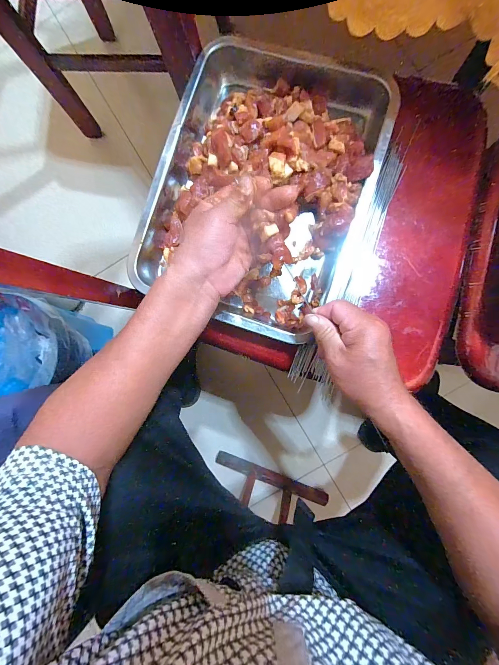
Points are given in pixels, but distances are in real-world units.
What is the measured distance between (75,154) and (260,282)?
0.91 meters

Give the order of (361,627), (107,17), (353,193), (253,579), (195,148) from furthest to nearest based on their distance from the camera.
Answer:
(107,17) > (195,148) > (353,193) > (253,579) > (361,627)

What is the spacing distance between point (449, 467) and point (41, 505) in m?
0.33

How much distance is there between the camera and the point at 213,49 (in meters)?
0.36

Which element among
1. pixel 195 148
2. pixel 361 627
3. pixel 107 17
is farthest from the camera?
pixel 107 17

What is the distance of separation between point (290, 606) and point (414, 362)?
0.29 m

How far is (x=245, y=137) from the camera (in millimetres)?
348

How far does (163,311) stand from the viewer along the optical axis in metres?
0.26

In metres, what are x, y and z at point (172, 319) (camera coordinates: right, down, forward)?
(-0.071, -0.012, 0.264)

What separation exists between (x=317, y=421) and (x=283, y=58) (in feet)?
2.41

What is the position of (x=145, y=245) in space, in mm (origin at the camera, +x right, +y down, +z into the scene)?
(-134, -112, 367)

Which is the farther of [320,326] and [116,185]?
[116,185]

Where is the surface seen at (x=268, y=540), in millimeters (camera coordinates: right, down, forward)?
(24, 260, 356)

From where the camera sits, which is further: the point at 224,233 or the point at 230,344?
the point at 230,344

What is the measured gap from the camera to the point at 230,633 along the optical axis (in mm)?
194

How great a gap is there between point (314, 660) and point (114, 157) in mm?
1170

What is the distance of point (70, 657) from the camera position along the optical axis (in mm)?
162

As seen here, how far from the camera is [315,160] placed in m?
0.34

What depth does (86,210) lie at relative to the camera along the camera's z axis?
932 mm

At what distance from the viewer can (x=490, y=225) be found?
1.197ft

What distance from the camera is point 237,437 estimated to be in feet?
2.60

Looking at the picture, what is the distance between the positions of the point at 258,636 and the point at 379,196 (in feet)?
1.51

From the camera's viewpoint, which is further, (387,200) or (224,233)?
(387,200)
